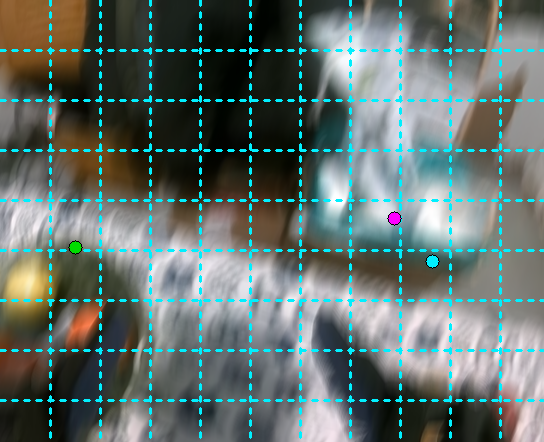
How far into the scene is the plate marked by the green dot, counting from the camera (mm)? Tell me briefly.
320 mm from the camera.
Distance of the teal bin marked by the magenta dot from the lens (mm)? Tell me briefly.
Looks like 500 mm.
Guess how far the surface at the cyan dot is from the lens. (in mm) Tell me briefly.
The depth is 472 mm.
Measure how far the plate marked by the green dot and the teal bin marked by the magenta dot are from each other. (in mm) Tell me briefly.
Roughly 494 mm.
